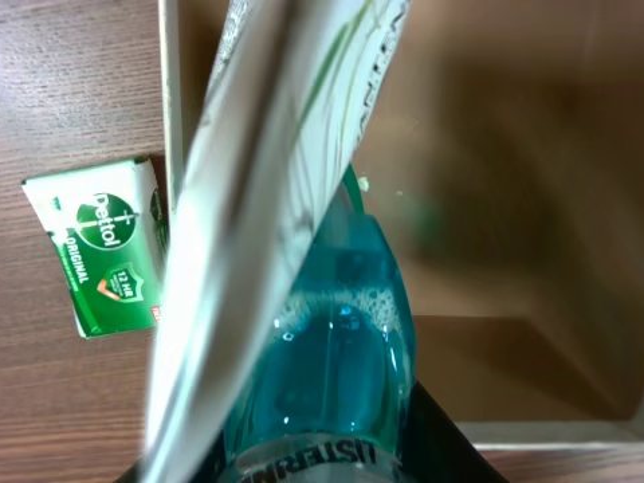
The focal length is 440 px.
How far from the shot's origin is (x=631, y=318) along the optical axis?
0.183 m

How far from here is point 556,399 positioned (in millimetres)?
194

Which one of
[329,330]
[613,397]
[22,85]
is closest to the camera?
[329,330]

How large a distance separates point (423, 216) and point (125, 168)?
155 millimetres

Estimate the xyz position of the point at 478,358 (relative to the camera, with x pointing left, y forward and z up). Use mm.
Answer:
(-81, 225, -61)

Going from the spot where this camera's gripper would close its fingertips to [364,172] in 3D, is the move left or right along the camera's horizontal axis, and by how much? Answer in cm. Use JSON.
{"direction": "right", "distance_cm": 2.4}

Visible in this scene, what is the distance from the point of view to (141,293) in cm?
21.8

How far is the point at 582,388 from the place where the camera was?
0.200 metres

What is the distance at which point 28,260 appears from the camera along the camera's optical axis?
0.785 ft

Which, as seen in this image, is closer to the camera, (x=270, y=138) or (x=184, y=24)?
(x=270, y=138)

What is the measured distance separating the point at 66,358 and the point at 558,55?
0.322m

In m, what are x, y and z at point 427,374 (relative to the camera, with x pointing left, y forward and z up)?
(-0.052, 0.214, -0.066)

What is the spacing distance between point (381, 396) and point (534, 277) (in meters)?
0.216

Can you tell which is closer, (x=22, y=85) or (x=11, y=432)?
(x=22, y=85)

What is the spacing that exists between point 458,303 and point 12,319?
0.263 m

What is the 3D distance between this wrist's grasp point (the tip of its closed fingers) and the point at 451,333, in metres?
0.173

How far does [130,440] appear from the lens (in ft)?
0.928

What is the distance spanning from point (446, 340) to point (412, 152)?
10.5 cm

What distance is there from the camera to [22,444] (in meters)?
0.280

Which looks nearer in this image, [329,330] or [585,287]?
[329,330]

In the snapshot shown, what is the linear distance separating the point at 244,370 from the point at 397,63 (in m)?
0.186

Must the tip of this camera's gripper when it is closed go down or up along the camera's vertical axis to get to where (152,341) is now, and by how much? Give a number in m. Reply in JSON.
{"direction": "down", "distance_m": 0.026}

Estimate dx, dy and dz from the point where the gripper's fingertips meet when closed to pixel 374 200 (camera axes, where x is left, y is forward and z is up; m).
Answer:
(-0.031, 0.142, 0.056)

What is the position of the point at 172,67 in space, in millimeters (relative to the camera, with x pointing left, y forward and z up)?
(43, 124, 50)

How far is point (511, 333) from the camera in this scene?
0.248 m

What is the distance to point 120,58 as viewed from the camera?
20.8 centimetres

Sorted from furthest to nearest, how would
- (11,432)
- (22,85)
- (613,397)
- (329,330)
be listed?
1. (11,432)
2. (22,85)
3. (613,397)
4. (329,330)
